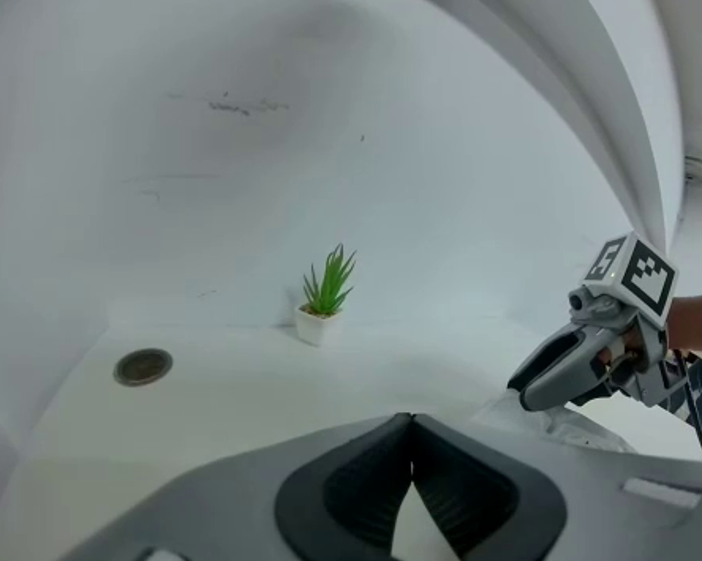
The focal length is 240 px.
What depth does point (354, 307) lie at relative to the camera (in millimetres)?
397

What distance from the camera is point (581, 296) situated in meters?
0.169

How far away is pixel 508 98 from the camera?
0.356 m

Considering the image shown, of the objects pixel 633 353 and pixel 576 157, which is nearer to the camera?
pixel 633 353

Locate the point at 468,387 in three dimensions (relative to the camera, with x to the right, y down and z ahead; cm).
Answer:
(14.6, 13.9, 26.1)

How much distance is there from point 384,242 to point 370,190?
3.29 inches

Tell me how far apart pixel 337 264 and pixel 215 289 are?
17.0 centimetres

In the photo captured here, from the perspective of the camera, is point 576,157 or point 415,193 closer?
point 415,193

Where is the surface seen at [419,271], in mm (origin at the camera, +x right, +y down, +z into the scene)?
(122, -18, 415)

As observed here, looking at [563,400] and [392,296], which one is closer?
[563,400]

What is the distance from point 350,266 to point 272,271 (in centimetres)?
11.2

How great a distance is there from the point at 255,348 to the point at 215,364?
54mm

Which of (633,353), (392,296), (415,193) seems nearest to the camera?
(633,353)

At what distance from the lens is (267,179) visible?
30.3cm

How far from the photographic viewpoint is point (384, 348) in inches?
13.38

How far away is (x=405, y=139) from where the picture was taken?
0.335 metres

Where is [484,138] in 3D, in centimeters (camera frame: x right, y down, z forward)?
(23.5, -27.7, 37.1)

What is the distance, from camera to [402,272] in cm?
40.5

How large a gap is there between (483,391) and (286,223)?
34.2 cm

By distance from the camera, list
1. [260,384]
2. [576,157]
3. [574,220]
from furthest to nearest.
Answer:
1. [574,220]
2. [576,157]
3. [260,384]

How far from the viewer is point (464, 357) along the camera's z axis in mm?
332

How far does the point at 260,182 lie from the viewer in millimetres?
301

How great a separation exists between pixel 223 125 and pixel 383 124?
21.2 centimetres
